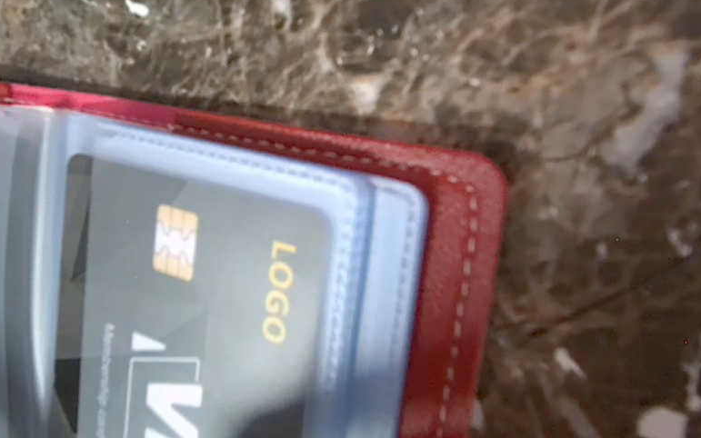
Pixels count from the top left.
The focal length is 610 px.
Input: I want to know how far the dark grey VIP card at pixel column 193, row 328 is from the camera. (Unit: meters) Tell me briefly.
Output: Its depth is about 0.101 m.
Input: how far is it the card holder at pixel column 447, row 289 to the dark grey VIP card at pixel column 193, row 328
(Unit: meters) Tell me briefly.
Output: Just about 0.042 m.
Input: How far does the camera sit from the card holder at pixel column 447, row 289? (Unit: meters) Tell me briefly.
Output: I'd say 0.094 m.
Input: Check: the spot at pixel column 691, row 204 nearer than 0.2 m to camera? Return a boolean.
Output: true
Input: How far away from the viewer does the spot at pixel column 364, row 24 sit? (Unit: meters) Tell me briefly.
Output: Estimated at 0.097 m.
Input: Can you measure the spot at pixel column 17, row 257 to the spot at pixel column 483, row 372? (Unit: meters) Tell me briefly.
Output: 0.092 m or so.
